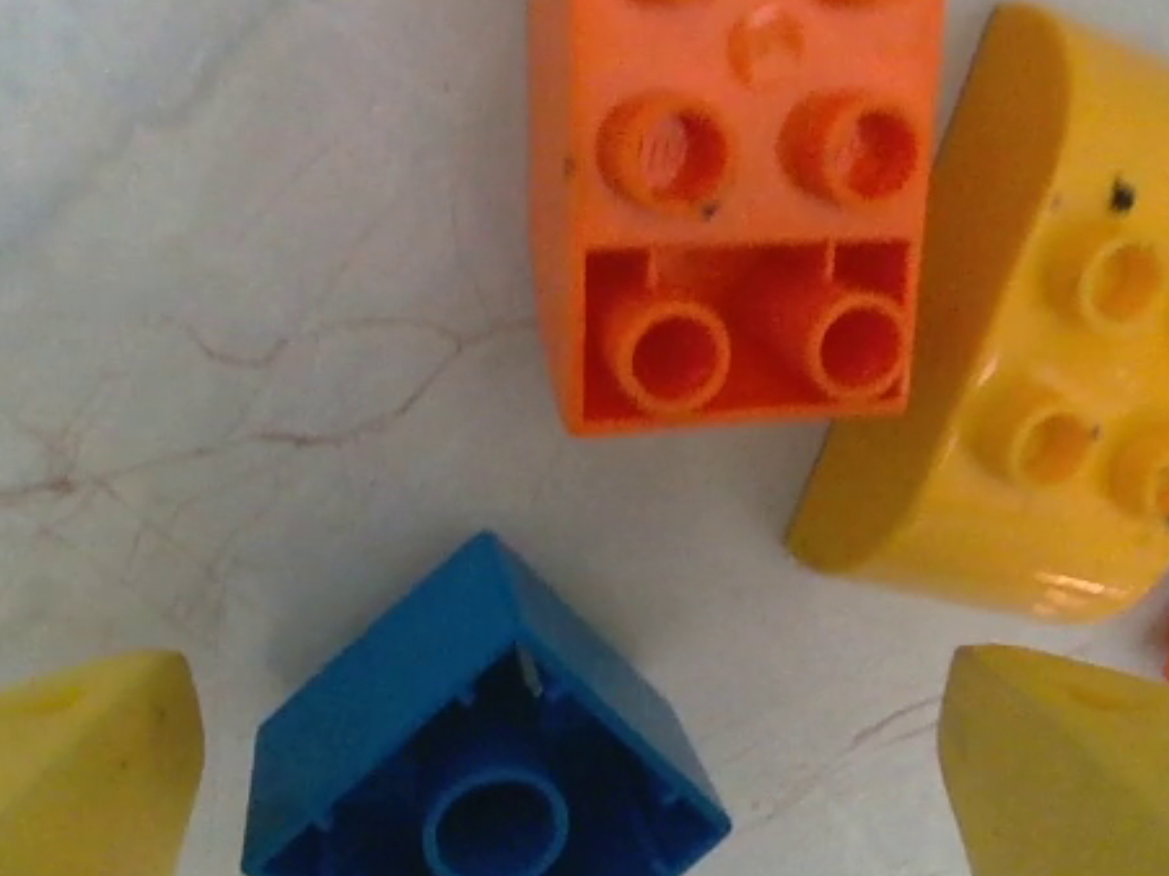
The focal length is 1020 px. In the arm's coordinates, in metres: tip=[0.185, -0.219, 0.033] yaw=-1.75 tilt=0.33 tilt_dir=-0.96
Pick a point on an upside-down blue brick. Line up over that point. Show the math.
Upside-down blue brick: at (486, 794)
Going straight down, the gripper lands at: (569, 702)
Error right in the picture ≈ -0.007 m
Error up in the picture ≈ -0.010 m
Picture right, in the arm's axes = (cos(yaw), sin(yaw)) = (cos(-1.75), sin(-1.75)) = (-0.178, -0.984)
Picture up, in the arm's axes = (-sin(yaw), cos(yaw)) = (0.984, -0.178)
Move = error right × picture right + error up × picture up = -0.007 × (-0.178, -0.984) + (-0.010) × (0.984, -0.178) = (-0.009, 0.009) m
Target = tip + move = (0.185, -0.219) + (-0.009, 0.009) = (0.176, -0.210) m
Length of the move = √((-0.009)² + 0.009²) = 0.013 m
Already lined up (within 0.02 m)? 0.013 < 0.02, so yes
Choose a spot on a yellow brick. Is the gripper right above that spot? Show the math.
Yellow brick: at (1079, 369)
Going straight down, the gripper lands at: (569, 702)
Error right in the picture ≈ 0.048 m
Error up in the picture ≈ 0.028 m
Picture right, in the arm's axes = (cos(yaw), sin(yaw)) = (cos(-1.75), sin(-1.75)) = (-0.178, -0.984)
Picture up, in the arm's axes = (-sin(yaw), cos(yaw)) = (0.984, -0.178)
Move = error right × picture right + error up × picture up = 0.048 × (-0.178, -0.984) + 0.028 × (0.984, -0.178) = (0.019, -0.052) m
Target = tip + move = (0.185, -0.219) + (0.019, -0.052) = (0.204, -0.271) m
Length of the move = √(0.019² + (-0.052)²) = 0.055 m
Lined up (within 0.02 m)? 0.055 ≥ 0.02, so no
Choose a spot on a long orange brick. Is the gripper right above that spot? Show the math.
Long orange brick: at (752, 81)
Going straight down, the gripper lands at: (569, 702)
Error right in the picture ≈ 0.014 m
Error up in the picture ≈ 0.054 m
Picture right, in the arm's axes = (cos(yaw), sin(yaw)) = (cos(-1.75), sin(-1.75)) = (-0.178, -0.984)
Picture up, in the arm's axes = (-sin(yaw), cos(yaw)) = (0.984, -0.178)
Move = error right × picture right + error up × picture up = 0.014 × (-0.178, -0.984) + 0.054 × (0.984, -0.178) = (0.051, -0.023) m
Target = tip + move = (0.185, -0.219) + (0.051, -0.023) = (0.236, -0.242) m
Length of the move = √(0.051² + (-0.023)²) = 0.056 m
Lined up (within 0.02 m)? 0.056 ≥ 0.02, so no
